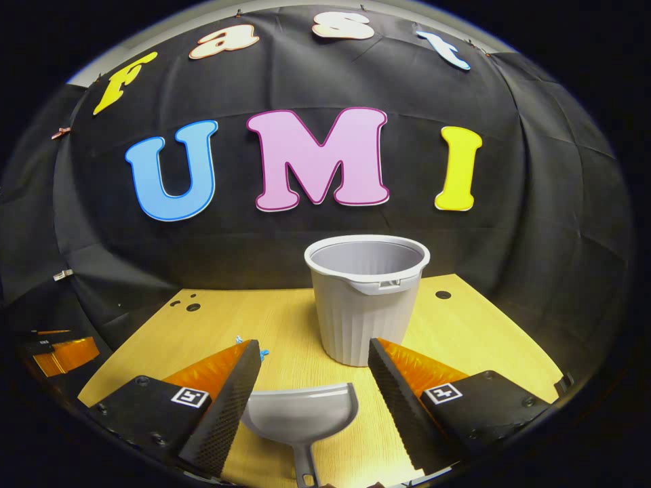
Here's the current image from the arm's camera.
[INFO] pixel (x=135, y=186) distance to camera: 45.6 cm
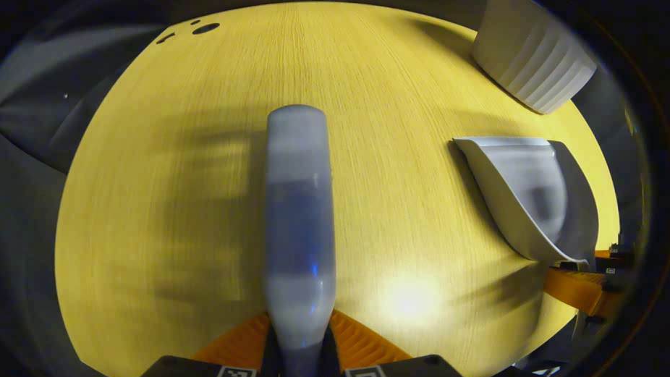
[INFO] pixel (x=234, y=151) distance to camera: 16.7 cm
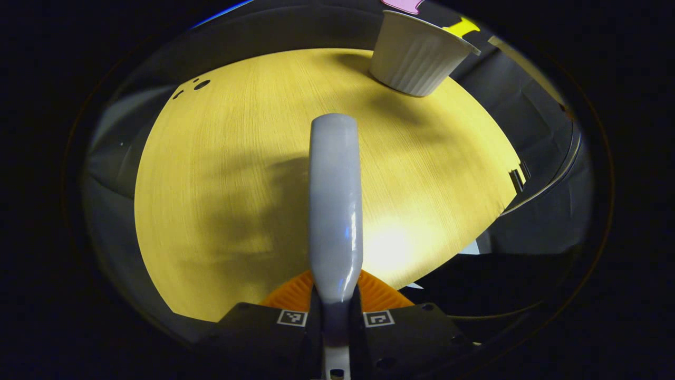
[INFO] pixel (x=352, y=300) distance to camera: 9.7 cm
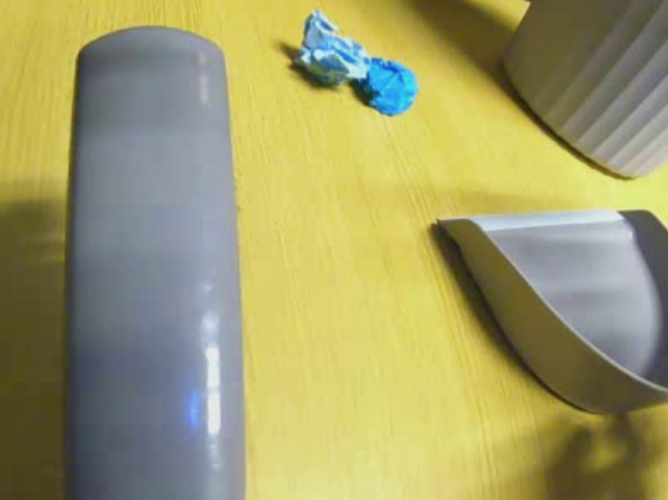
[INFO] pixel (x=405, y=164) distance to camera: 34.7 cm
